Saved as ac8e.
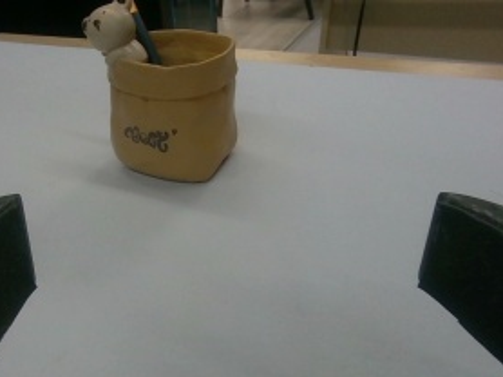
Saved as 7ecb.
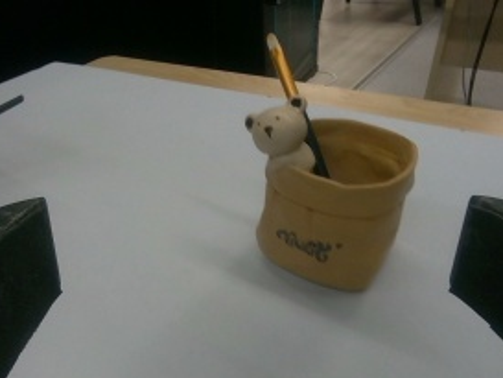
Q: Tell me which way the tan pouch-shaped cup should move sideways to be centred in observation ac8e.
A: right
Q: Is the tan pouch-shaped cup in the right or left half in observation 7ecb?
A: right
